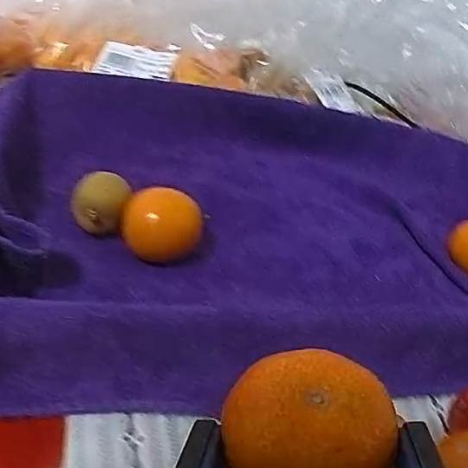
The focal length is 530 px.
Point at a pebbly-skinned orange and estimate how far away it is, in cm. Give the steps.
Location: (310, 432)
Opposite edges: (221, 435), (397, 435)
Size in pixels = 397 - 221 = 176 px
Real size ~ 3.9 cm
Distance from the camera = focal length * real size / size in pixels = 530 * 3.9 / 176 = 11.7 cm
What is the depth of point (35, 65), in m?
0.328
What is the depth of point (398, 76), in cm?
44.2
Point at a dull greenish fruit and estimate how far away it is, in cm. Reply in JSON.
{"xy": [100, 202], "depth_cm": 20.7}
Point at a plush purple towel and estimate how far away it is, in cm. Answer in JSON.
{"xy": [284, 263], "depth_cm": 25.1}
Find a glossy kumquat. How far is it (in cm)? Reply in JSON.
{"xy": [163, 224], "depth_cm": 20.7}
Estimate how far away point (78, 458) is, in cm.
14.7
